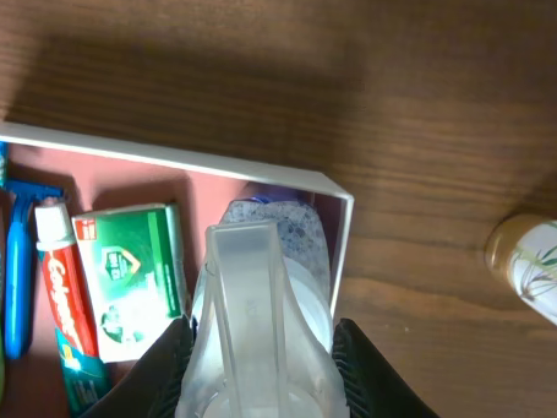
1. which is deeper the spot at (307, 379) or the spot at (394, 33)
the spot at (394, 33)
2. which is deeper the spot at (389, 387) or the spot at (12, 140)
the spot at (12, 140)
3. which is deeper the spot at (413, 234) or the spot at (251, 389)
the spot at (413, 234)
4. Along the viewing direction, how far away is the spot at (175, 10)? Measure in cm.
around 21.6 centimeters
